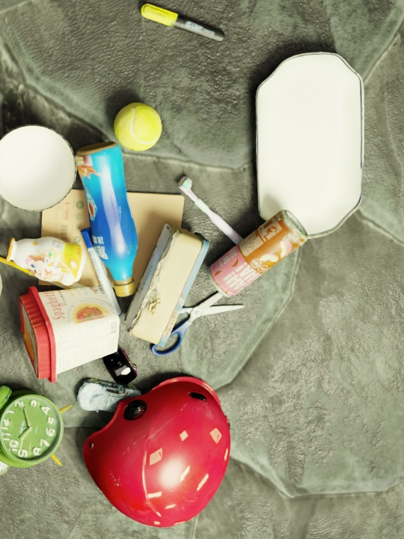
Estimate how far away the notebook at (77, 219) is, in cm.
101.8
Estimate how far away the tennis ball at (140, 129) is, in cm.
94.7
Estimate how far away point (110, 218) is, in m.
0.938
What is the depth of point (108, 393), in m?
1.063
